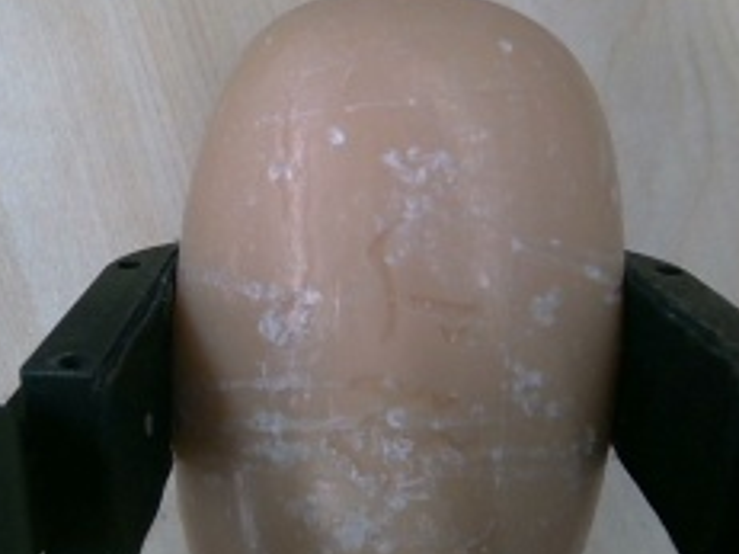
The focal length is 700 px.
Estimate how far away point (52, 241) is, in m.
0.149
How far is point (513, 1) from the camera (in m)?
0.153
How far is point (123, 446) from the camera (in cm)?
6.8
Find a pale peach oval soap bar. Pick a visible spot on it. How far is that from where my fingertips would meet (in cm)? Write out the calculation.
Where the fingertips would meet: at (373, 280), depth: about 11.2 cm
Pale peach oval soap bar: at (398, 318), depth: about 6.8 cm
Ahead = object depth - fingertip depth = 6.8 - 11.2 = -4.4 cm
Right of the fingertips: about -0.1 cm
Down from the fingertips: about 0.1 cm
Distance = sqrt(ahead^2 + right^2 + down^2) = sqrt((-4.4)^2 + (-0.1)^2 + 0.1^2) = 4.4 cm
